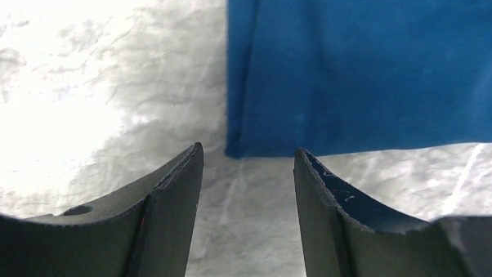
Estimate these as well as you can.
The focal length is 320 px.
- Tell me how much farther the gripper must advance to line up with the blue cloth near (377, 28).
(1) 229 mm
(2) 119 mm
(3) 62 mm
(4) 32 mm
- (3) 62 mm
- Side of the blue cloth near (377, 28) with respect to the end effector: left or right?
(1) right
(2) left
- (1) right
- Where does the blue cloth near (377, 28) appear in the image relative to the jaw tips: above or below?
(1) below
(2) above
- (2) above
